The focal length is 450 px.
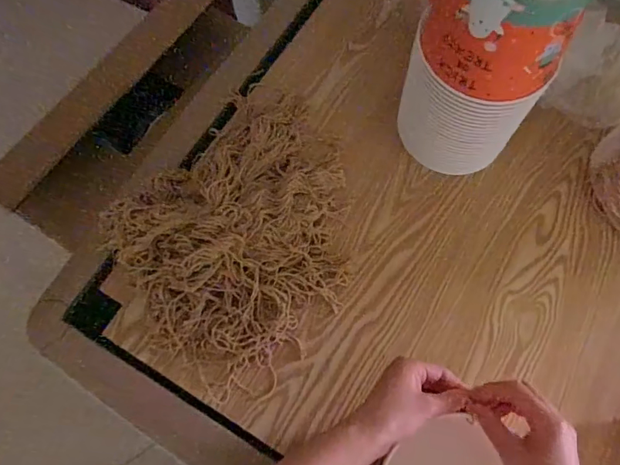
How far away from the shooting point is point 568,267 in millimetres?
597

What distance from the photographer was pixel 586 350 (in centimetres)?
56.8

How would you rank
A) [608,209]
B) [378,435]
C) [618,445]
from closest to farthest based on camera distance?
[378,435] < [618,445] < [608,209]

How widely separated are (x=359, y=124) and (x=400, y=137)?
64mm

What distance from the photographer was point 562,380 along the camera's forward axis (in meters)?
0.558

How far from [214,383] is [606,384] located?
1.606ft

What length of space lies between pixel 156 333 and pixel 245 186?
0.211m

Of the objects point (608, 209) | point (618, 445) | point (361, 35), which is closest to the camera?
point (618, 445)

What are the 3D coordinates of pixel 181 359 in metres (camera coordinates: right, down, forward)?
(-0.156, 0.155, 0.586)

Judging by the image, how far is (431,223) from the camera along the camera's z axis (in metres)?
0.630

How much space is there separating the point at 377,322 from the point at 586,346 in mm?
273

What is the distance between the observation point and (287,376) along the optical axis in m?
0.578

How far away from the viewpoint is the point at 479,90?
462mm

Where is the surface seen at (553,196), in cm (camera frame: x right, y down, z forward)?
(35.2, -5.1, 62.6)

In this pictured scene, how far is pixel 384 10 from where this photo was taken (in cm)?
73.1

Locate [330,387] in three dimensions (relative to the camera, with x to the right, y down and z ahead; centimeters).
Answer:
(2.6, 19.1, 57.6)

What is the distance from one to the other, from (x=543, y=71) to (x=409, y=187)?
0.250m

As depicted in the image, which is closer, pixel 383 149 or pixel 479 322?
pixel 479 322

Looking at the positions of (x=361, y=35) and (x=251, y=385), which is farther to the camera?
(x=361, y=35)

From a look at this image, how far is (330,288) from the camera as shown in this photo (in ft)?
1.956

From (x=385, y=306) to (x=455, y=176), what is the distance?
0.216 m

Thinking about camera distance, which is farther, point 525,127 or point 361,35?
point 361,35

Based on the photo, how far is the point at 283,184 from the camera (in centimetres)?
60.7
